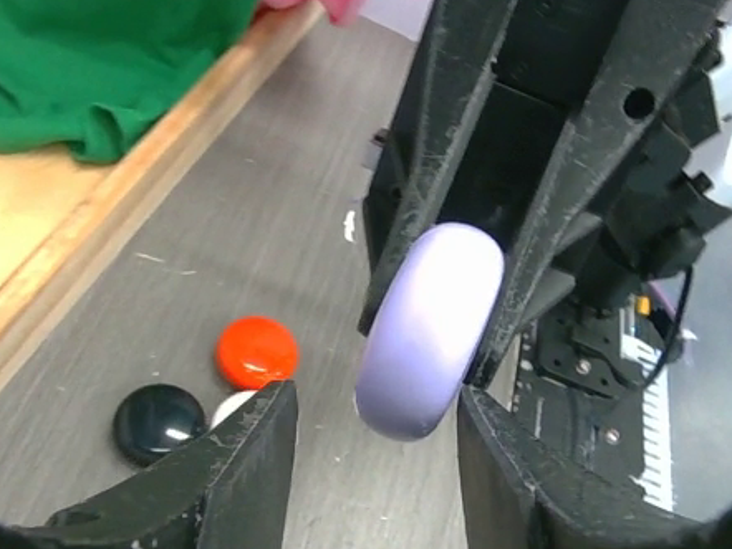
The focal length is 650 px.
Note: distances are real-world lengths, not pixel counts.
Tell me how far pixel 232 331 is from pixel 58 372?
0.10 m

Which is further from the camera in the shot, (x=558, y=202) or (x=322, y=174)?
(x=322, y=174)

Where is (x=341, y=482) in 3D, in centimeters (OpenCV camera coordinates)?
(-1.4, 12.3, 37.7)

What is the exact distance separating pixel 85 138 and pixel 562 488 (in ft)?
1.40

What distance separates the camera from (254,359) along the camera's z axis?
38.5 cm

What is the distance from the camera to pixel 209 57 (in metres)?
0.51

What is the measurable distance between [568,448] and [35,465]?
33.2cm

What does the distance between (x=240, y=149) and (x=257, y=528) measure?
44.7 cm

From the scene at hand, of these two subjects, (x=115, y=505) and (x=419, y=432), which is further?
(x=419, y=432)

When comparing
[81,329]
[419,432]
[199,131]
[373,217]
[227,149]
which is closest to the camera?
[419,432]

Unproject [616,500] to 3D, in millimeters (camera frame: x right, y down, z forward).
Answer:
(32, 29, 79)

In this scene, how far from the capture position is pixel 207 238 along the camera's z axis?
45.2 centimetres

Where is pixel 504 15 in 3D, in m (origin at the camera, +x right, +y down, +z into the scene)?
(0.035, -0.064, 0.166)

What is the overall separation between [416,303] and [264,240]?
1.177ft

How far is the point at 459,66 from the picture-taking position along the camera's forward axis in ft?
0.54

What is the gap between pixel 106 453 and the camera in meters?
0.35

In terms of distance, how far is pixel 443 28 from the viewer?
6.57 inches

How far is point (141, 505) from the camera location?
77 millimetres

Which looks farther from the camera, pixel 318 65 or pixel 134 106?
pixel 318 65

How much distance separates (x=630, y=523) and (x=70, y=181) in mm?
442

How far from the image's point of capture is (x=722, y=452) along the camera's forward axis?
0.48 metres

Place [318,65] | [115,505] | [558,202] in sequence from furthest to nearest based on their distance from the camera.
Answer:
[318,65]
[558,202]
[115,505]

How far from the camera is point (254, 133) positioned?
0.53 meters
